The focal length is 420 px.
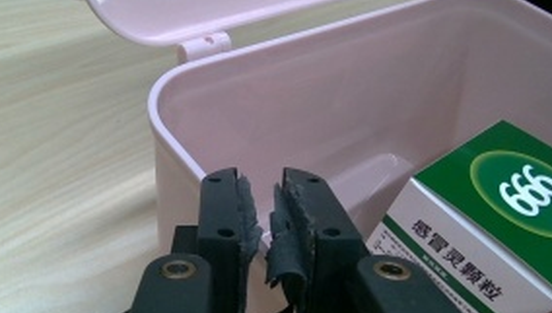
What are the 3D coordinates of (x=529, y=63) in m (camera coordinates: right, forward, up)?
(0.134, 0.246, 0.049)

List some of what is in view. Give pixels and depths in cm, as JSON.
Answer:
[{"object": "carton", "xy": [514, 214], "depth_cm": 19.8}, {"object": "inner wall", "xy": [356, 98], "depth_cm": 24.1}]

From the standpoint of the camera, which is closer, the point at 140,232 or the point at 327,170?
the point at 140,232

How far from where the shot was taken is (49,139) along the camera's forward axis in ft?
0.901

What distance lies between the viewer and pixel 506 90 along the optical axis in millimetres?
259

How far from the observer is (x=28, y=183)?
0.808ft

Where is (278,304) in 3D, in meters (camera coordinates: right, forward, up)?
(0.001, 0.091, -0.032)

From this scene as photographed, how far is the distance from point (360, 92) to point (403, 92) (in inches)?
1.79

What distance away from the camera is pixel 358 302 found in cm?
7.1

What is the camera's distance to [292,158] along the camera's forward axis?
0.781ft

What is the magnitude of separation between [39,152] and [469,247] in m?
0.256

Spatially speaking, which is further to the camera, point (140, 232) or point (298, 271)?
point (140, 232)

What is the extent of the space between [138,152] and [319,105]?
134mm

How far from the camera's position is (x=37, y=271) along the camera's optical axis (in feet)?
0.686

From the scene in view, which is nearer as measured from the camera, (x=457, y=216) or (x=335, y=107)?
(x=457, y=216)

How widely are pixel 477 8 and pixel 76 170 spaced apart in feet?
0.841

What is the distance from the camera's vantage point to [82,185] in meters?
0.254

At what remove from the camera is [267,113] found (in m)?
0.195
